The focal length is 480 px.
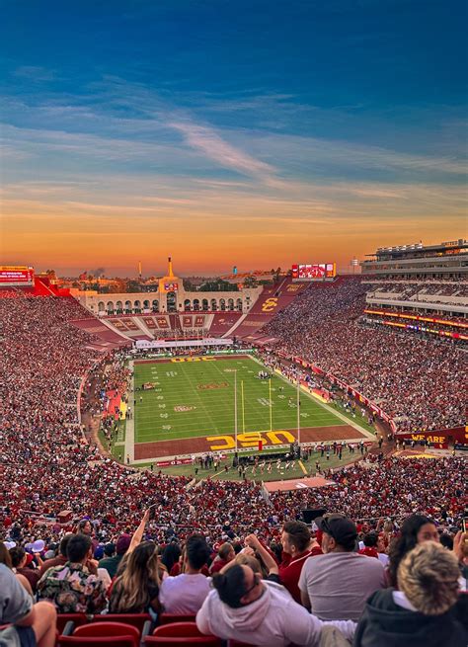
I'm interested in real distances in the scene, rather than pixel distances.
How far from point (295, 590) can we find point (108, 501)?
52.6ft

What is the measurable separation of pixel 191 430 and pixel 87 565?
99.4 feet

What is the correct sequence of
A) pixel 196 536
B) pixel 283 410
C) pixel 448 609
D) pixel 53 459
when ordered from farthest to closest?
pixel 283 410
pixel 53 459
pixel 196 536
pixel 448 609

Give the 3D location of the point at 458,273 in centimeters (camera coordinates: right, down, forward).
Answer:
(2638, -591, 5650)

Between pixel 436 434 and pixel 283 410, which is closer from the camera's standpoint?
pixel 436 434

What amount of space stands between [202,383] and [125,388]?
7.85m

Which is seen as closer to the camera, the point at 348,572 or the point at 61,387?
the point at 348,572

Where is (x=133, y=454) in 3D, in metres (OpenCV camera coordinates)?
(-6.44, 8.43, 30.91)

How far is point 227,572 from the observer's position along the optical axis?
139 inches

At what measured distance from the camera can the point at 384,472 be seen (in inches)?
910

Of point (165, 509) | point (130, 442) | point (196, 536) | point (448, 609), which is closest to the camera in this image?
point (448, 609)

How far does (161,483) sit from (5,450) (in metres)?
9.18

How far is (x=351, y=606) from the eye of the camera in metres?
4.15

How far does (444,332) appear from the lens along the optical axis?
4725 cm

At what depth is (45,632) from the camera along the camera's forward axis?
3688 millimetres

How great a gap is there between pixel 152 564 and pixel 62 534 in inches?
437

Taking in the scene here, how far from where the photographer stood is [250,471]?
28125 millimetres

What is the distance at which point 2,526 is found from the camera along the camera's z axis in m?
15.7

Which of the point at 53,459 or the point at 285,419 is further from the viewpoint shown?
the point at 285,419

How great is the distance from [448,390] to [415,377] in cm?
494

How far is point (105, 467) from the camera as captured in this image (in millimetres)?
26047

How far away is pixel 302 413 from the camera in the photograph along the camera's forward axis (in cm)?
3897

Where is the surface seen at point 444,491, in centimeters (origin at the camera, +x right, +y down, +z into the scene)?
(853, 679, 1947)
